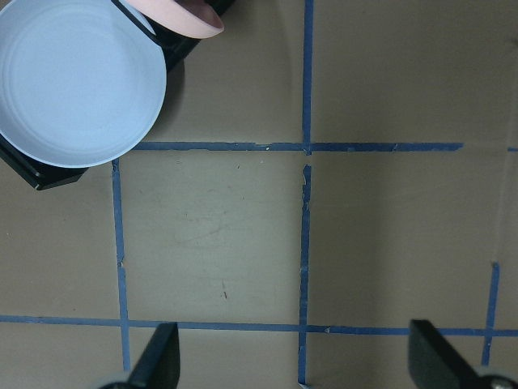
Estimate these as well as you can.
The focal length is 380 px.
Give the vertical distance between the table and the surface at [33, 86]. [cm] The surface at [33, 86] is 3 cm above the table.
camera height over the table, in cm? The camera is 46 cm above the table.
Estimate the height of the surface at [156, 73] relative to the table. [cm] The surface at [156, 73] is 4 cm above the table.
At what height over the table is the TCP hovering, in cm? To bring its tips level with the table, the hand must descend 31 cm.
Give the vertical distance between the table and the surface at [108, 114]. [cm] Relative to the table, the height of the surface at [108, 114] is 2 cm.
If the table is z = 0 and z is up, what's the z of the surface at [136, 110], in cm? Relative to the table, the height of the surface at [136, 110] is 3 cm.
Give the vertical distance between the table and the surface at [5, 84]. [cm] The surface at [5, 84] is 4 cm above the table.
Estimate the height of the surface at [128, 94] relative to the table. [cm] The surface at [128, 94] is 2 cm above the table.
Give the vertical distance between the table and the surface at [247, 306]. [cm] The surface at [247, 306] is 0 cm above the table.
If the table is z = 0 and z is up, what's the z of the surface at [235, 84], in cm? Relative to the table, the height of the surface at [235, 84] is 0 cm.
